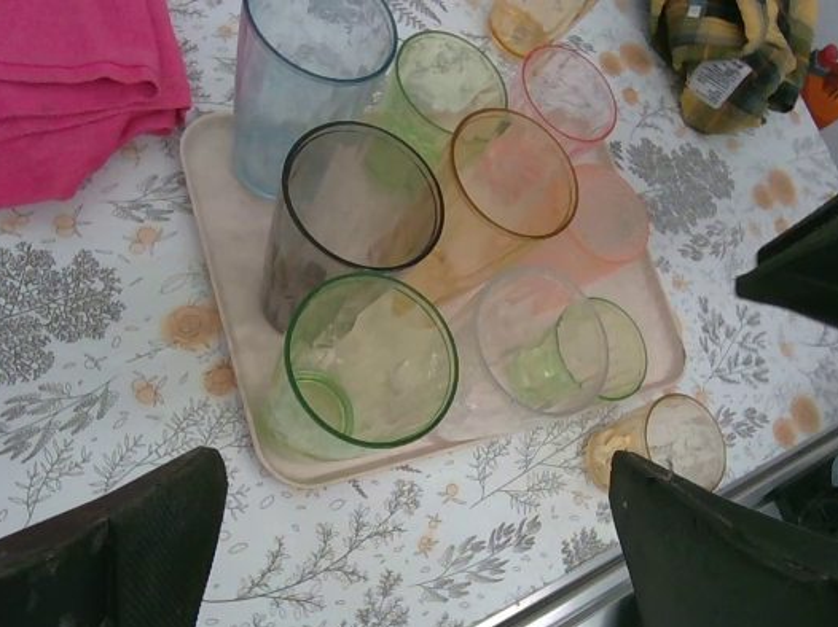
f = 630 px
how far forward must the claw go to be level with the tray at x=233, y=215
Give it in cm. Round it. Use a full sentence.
The remaining forward travel before the fingers are even with the tray at x=233, y=215 is 28 centimeters.
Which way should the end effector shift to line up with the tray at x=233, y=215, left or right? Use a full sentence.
In the photo, the tray at x=233, y=215 is found to the left of the gripper.
